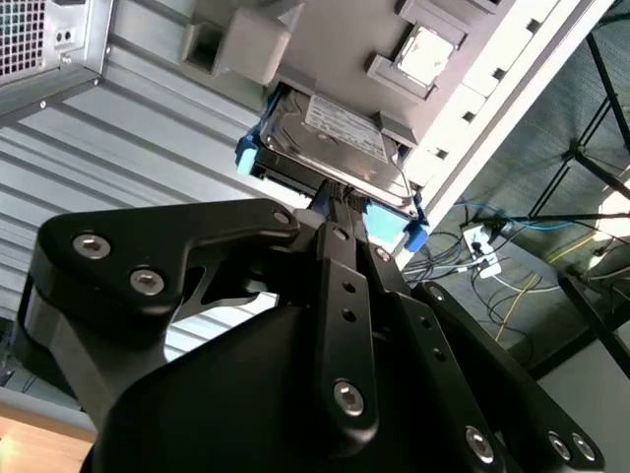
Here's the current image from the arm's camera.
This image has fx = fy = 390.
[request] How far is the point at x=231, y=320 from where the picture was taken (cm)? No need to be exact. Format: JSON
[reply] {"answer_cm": 49}
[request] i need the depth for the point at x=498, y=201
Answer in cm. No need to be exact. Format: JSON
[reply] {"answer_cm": 128}
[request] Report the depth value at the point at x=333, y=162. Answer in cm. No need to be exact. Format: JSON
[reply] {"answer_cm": 22}
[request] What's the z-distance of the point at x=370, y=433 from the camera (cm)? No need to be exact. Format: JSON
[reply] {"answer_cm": 6}
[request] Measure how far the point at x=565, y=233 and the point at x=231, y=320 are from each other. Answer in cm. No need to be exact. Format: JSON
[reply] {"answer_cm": 126}
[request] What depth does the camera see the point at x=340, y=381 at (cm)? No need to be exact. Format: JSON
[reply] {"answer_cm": 7}
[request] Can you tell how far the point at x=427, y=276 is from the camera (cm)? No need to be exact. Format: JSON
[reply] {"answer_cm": 147}
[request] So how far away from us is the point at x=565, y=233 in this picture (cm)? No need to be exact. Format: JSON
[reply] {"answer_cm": 130}
